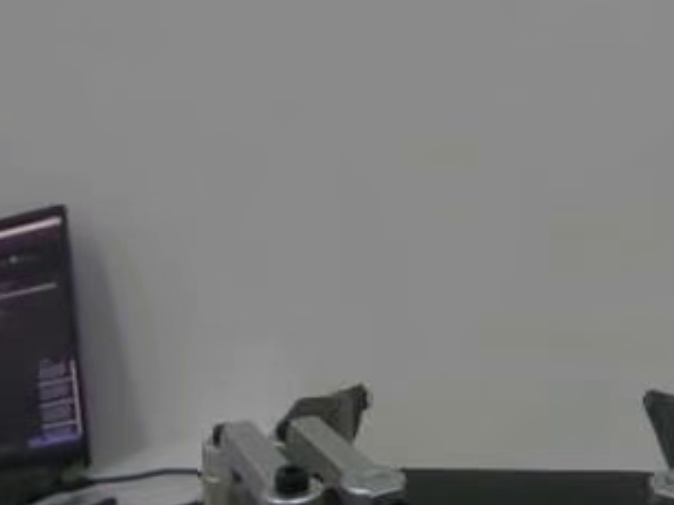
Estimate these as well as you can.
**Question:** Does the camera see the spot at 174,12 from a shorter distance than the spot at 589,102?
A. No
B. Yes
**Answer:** A. No

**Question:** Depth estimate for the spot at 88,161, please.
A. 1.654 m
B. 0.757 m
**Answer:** B. 0.757 m

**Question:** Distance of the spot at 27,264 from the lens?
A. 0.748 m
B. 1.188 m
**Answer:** A. 0.748 m

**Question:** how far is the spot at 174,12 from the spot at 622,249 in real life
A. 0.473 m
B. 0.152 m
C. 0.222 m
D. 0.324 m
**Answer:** A. 0.473 m

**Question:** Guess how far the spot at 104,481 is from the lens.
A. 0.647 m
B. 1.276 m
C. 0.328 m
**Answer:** A. 0.647 m

